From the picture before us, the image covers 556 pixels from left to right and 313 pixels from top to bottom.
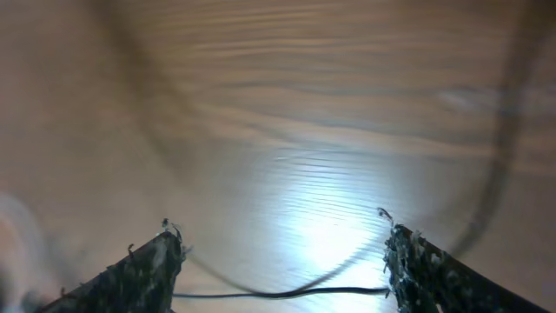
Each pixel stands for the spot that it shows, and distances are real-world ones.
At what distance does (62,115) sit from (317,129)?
13.85 inches

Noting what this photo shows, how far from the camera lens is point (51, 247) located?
1.630ft

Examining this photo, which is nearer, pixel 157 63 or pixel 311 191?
pixel 311 191

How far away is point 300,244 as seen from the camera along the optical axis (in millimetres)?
273

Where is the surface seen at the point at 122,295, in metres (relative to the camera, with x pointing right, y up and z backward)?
(-0.038, -0.035, -0.070)

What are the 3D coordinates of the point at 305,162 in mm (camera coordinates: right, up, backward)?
(26, -6, -247)

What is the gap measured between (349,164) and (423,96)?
0.074 m

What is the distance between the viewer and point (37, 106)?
0.395 metres

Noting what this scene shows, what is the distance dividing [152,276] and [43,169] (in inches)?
18.80

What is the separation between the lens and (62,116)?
376 mm

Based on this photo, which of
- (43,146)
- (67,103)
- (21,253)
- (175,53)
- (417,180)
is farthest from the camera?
(21,253)

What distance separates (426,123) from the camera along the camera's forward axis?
200mm

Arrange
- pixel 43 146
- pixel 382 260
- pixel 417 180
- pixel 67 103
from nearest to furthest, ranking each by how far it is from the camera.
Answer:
pixel 417 180
pixel 382 260
pixel 67 103
pixel 43 146

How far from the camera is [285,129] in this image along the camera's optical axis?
0.247m

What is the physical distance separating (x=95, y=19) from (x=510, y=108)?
38.7 centimetres

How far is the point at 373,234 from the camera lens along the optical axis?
0.239 m

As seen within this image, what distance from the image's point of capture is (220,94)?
0.265 m

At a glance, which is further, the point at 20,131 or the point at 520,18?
the point at 20,131

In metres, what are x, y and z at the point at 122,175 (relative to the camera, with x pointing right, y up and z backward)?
(-0.195, -0.025, -0.357)

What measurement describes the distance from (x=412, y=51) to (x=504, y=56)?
52 mm

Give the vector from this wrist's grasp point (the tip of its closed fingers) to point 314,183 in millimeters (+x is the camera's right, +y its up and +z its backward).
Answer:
(34, 10, -154)

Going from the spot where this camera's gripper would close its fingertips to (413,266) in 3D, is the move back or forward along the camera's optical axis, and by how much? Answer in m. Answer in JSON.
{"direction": "back", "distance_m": 0.020}

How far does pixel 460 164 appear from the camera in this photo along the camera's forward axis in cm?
19.8

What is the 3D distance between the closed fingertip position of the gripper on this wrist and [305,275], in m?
0.206

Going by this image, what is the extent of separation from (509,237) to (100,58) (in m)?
0.420

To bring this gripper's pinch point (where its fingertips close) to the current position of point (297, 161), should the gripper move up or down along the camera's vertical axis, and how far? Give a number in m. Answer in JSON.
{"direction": "up", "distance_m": 0.029}

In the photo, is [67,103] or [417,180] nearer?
[417,180]
